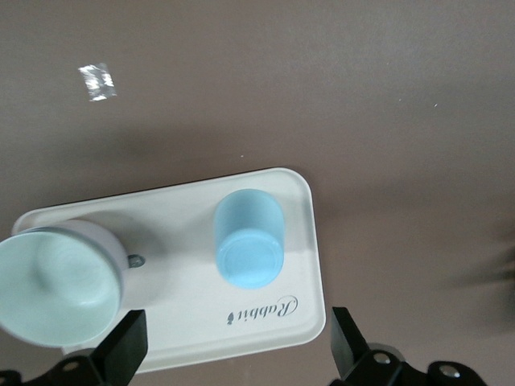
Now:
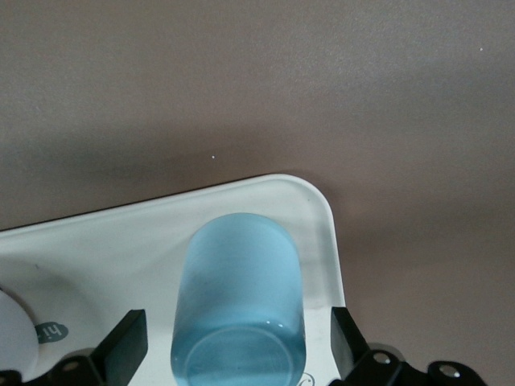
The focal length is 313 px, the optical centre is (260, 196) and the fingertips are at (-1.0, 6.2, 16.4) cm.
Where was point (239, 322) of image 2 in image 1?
[250, 237]
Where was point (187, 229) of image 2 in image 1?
[218, 198]
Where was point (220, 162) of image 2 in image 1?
[242, 158]
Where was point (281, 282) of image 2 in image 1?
[273, 222]
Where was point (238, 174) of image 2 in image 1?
[253, 167]
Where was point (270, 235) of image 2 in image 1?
[269, 201]
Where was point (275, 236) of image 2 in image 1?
[271, 202]
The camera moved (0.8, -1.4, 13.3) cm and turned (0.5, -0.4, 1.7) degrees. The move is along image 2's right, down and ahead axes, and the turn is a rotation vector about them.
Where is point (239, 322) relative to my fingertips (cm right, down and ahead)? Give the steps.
In image 1: (250, 237)
Lens distortion: small
Corrected for the turn = (250, 237) rotated by (-0.5, 0.4, -1.7) degrees = (253, 240)
Disparity in y = 240 − 322 = -82 px
Pixels from centre = 240 − 196 = 44 px
Depth = (focal length × move down − pixels from centre × move ahead) ÷ disparity = (313 × (-1.4) − 44 × 13.3) ÷ (-82) = (-438.2 − 585.2) ÷ (-82) = -1023.4 ÷ (-82) = 12.5 cm
Right of the camera = (x − centre x) × depth ÷ focal length = (239 − 260) × 12.5 ÷ 313 = -0.8 cm
Down from the camera = (y − centre y) × depth ÷ focal length = (322 − 196) × 12.5 ÷ 313 = 5.0 cm
From the fingertips = (right, down, depth) − fingertips = (-0.8, 5.0, 12.5) − (-1.0, 6.2, 16.4) = (0.2, -1.2, -3.9) cm
Would the fingertips close on that exact spot? maybe
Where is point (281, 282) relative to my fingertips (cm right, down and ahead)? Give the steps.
In image 1: (273, 222)
Lens distortion: small
Corrected for the turn = (273, 222) rotated by (-0.5, 0.4, -1.7) degrees = (276, 224)
Disparity in y = 224 − 282 = -58 px
Pixels from centre = 224 − 196 = 28 px
Depth = (focal length × move down − pixels from centre × move ahead) ÷ disparity = (313 × (-1.4) − 28 × 13.3) ÷ (-58) = (-438.2 − 372.4) ÷ (-58) = -810.6 ÷ (-58) = 14.0 cm
Right of the camera = (x − centre x) × depth ÷ focal length = (281 − 260) × 14.0 ÷ 313 = 0.9 cm
Down from the camera = (y − centre y) × depth ÷ focal length = (282 − 196) × 14.0 ÷ 313 = 3.8 cm
From the fingertips = (right, down, depth) − fingertips = (0.9, 3.8, 14.0) − (-1.0, 6.2, 16.4) = (1.9, -2.4, -2.4) cm
Would the fingertips close on that exact spot? no
